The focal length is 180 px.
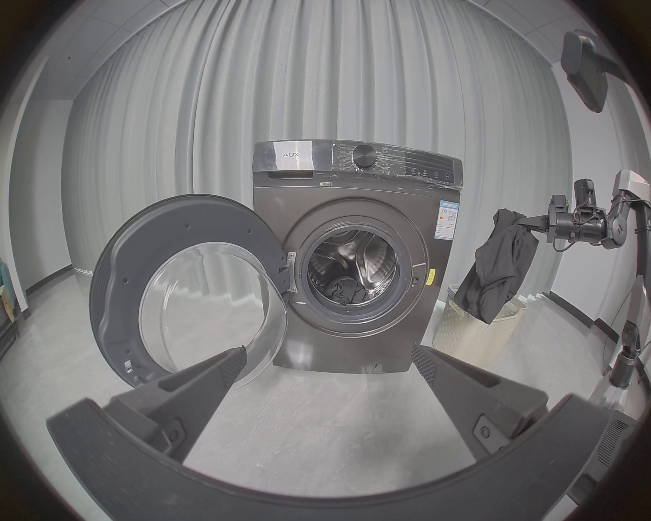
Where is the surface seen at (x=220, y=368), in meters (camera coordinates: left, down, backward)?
(0.051, 0.053, -0.070)

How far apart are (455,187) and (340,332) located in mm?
590

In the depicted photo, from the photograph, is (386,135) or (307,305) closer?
(307,305)

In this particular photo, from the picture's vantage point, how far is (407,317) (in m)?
0.564

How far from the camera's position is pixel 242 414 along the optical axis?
47.6cm

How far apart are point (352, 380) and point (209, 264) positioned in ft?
2.332

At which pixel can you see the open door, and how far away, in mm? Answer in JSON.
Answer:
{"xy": [183, 285], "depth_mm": 256}

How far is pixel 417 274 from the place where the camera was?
516mm

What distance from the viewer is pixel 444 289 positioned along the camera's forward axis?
1158 mm

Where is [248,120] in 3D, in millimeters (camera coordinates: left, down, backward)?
(430, -781, -781)

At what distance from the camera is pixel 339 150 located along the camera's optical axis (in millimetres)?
406

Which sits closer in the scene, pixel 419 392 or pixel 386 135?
pixel 419 392

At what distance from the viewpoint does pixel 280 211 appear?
1.543 ft

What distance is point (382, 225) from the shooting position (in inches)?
18.74

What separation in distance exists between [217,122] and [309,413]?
4.911 ft

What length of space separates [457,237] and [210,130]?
1.721 metres

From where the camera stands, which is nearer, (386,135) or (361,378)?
(361,378)

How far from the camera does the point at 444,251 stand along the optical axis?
1.570 feet
